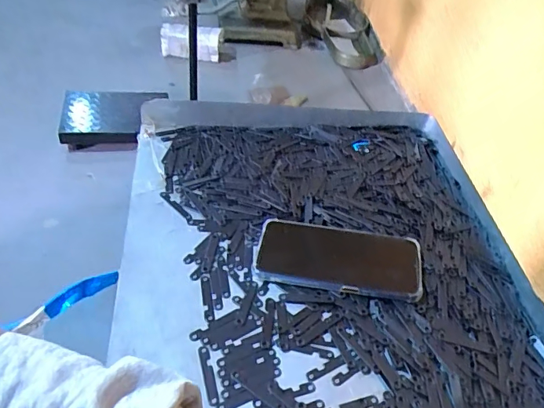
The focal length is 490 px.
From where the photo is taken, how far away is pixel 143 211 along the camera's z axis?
1.754ft

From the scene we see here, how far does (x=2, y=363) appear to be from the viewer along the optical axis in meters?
0.31

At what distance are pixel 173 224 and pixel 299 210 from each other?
137mm

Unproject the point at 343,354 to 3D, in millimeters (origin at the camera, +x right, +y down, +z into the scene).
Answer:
(63, 131, 420)

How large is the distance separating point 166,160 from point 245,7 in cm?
209.9

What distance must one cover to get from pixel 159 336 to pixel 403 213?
0.975 feet

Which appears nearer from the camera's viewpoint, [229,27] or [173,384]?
[173,384]

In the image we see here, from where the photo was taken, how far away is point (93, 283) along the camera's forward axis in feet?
2.00

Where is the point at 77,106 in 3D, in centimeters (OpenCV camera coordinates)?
(-78.0, -39.3, 201.5)

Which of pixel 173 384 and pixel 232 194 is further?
pixel 232 194

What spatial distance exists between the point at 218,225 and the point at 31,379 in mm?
258

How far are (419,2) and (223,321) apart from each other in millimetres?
2247

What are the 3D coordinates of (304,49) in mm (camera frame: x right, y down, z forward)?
(181, -844, 2637)

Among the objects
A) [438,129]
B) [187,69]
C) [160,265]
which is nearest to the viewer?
[160,265]

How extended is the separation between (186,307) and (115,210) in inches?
51.50

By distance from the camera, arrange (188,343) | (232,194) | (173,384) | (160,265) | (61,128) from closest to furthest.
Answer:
1. (173,384)
2. (188,343)
3. (160,265)
4. (232,194)
5. (61,128)

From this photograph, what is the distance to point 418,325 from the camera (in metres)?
0.45

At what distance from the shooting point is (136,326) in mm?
423

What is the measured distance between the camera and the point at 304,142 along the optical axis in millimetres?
648

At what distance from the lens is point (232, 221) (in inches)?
20.93

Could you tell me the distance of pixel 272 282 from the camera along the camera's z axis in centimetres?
47.2

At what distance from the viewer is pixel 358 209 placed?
553mm

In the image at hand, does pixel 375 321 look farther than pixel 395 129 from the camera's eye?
No
